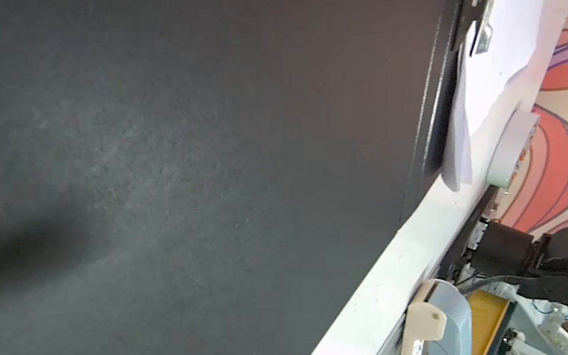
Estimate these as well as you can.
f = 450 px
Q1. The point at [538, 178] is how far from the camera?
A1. 0.91 m.

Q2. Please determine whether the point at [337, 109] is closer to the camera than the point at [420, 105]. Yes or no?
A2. Yes.

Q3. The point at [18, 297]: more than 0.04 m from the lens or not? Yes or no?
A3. Yes.

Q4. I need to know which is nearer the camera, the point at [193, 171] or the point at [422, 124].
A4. The point at [193, 171].

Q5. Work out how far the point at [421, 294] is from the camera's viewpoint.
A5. 0.49 m.

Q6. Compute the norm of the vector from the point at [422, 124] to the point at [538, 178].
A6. 0.73 m.

